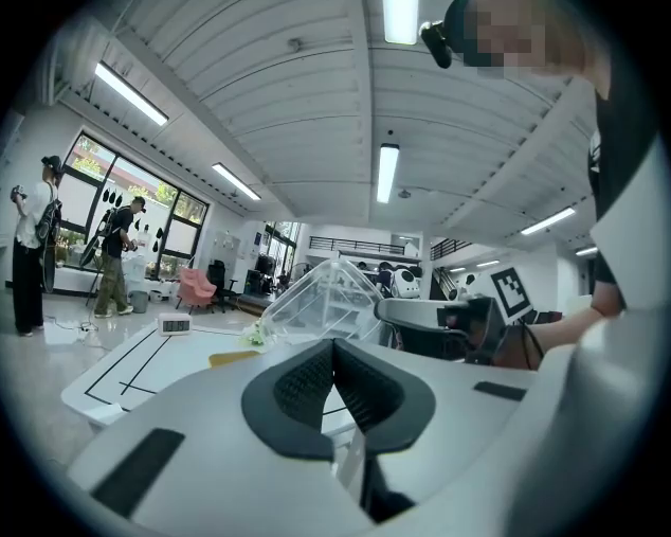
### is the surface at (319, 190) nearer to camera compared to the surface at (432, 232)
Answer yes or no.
yes

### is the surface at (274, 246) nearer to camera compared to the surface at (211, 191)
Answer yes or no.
no

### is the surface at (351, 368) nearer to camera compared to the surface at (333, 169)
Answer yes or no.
yes

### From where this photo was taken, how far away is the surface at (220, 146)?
5.6 feet

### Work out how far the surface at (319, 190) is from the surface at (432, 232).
9.0 feet

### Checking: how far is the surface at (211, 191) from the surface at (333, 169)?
10.3 feet

